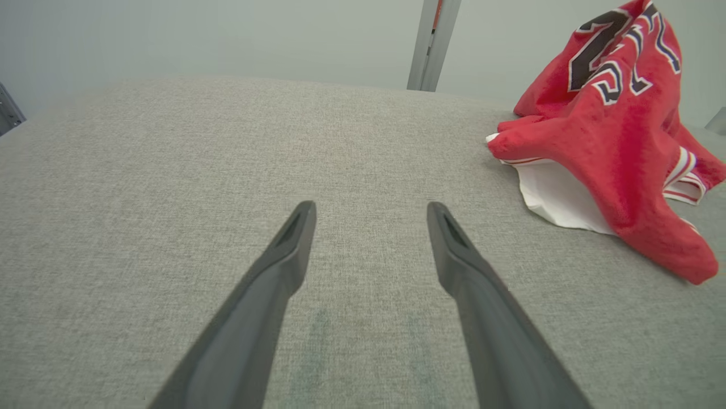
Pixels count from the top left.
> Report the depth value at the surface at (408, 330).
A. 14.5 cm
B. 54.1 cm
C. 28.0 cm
A
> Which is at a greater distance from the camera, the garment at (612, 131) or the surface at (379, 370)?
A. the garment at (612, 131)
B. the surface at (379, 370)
A
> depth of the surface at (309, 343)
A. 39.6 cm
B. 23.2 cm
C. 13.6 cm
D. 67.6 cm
C
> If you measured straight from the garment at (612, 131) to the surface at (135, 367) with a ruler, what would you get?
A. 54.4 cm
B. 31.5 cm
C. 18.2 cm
B
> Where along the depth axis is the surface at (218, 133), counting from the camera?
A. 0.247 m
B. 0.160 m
A
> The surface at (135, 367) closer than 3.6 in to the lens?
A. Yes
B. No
B
